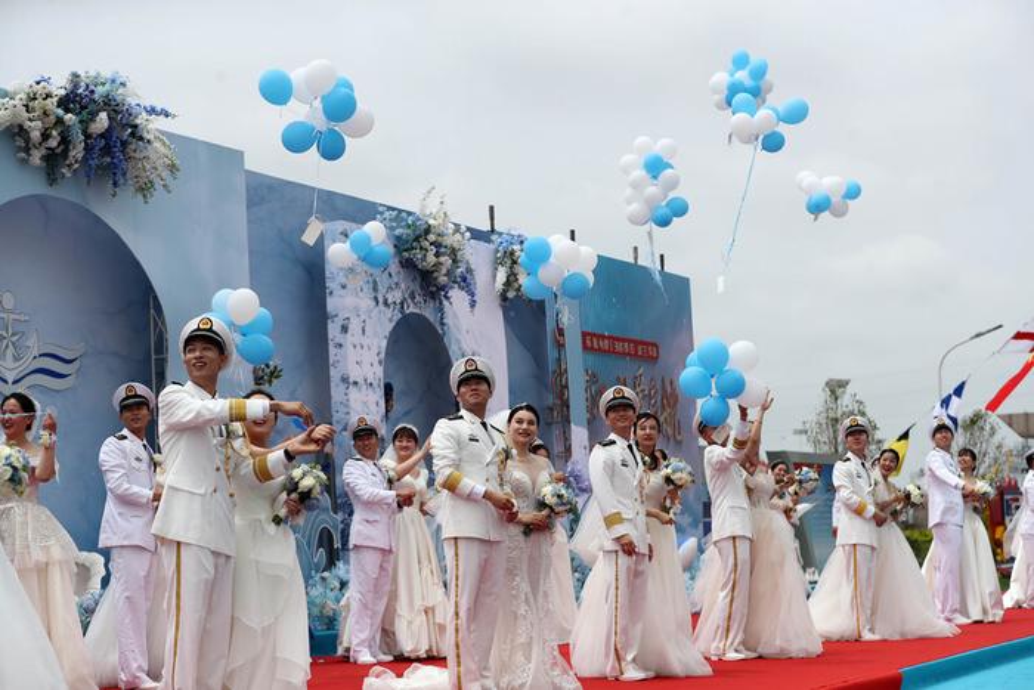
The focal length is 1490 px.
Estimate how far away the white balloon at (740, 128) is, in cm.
1313.3
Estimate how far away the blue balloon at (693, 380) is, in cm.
937.5
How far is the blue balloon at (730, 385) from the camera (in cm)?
931.2
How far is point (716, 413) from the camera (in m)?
9.547
